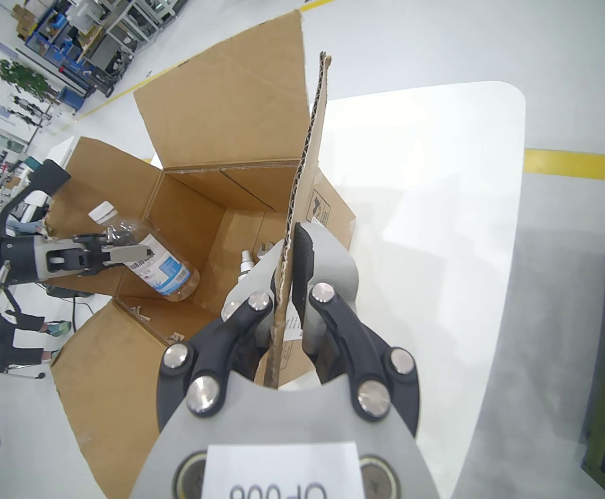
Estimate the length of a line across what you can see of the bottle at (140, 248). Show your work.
Physical size ≈ 18.2 cm
Edge pixels: (95, 208), (190, 293)
Size in pixels = √((190 - 95)² + (293 - 208)²) = 127 px
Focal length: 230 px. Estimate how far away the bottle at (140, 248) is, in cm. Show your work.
Distance = focal length · physical size / size in pixels = 230 · 18.2 / 127 = 33.0 cm
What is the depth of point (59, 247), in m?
0.246
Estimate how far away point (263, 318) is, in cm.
8.3
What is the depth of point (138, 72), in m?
3.433
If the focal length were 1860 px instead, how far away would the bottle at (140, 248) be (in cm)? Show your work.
Distance = focal length · physical size / size in pixels = 1860 · 18.2 / 127 = 266.6 cm
